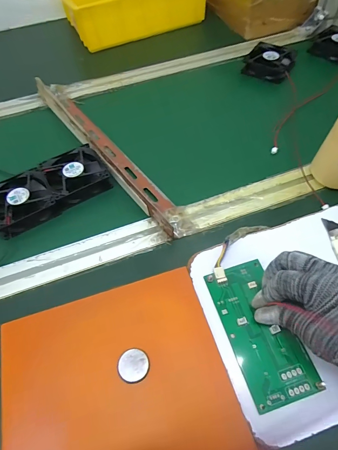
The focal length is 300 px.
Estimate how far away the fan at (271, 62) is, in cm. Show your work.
Endpoints: (244, 57), (291, 70)
Actual size: about 9.2 cm
Size in pixels = sqrt((291 - 244)^2 + (70 - 57)^2) = 49 px
Depth = focal length * actual size / size in pixels = 300 * 9.2 / 49 = 56.3 cm
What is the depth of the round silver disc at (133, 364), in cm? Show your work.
Endpoints: (132, 348), (132, 384)
Actual size: about 3.3 cm
Size in pixels = 384 - 348 = 36 px
Depth = focal length * actual size / size in pixels = 300 * 3.3 / 36 = 27.5 cm
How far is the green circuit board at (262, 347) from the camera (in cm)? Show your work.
Endpoints: (235, 265), (292, 403)
Actual size: about 14.7 cm
Size in pixels = sqrt((292 - 235)^2 + (403 - 265)^2) = 149 px
Depth = focal length * actual size / size in pixels = 300 * 14.7 / 149 = 29.6 cm
